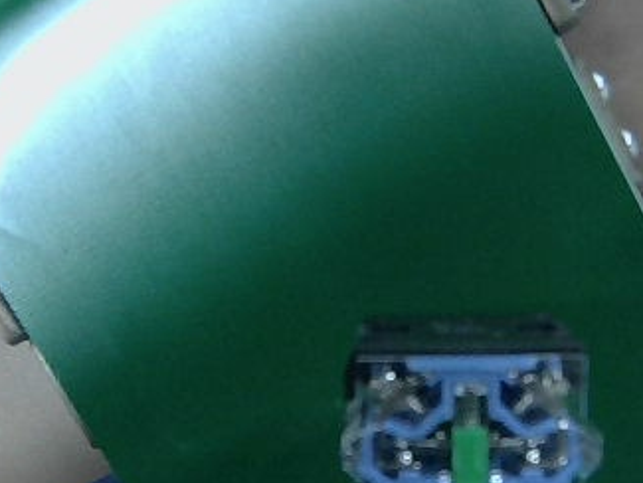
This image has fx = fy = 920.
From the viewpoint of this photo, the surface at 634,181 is 21cm away.
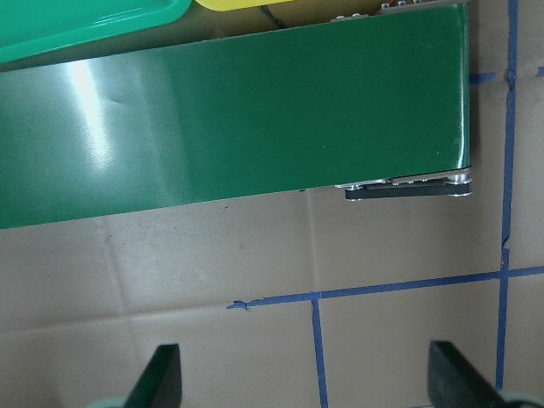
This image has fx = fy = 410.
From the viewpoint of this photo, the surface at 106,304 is 52cm away.
